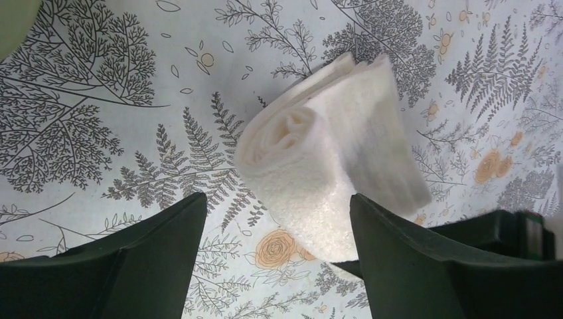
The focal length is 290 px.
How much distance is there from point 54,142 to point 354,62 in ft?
0.629

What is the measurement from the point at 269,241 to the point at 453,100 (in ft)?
0.722

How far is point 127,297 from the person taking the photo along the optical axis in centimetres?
7.5

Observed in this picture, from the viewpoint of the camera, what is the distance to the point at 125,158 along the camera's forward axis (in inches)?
6.42

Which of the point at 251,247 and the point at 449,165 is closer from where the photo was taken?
the point at 251,247

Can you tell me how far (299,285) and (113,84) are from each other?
229 millimetres

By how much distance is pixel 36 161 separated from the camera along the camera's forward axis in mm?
145

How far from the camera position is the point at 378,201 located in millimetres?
256

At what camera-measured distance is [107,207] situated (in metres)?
0.169

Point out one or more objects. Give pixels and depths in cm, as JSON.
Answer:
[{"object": "cream-white towel", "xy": [325, 159], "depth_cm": 15.4}]

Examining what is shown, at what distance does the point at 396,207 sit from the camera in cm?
26.8

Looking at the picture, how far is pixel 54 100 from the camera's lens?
13.9cm

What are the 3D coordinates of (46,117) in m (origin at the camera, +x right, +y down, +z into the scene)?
(-0.117, -0.022, 0.140)

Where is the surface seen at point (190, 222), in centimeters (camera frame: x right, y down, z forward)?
(-4.0, 2.7, 12.5)

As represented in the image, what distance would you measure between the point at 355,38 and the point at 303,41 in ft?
0.139

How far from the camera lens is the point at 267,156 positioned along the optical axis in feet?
0.522

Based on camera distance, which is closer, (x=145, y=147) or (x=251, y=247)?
(x=145, y=147)

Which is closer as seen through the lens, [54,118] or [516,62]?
[54,118]
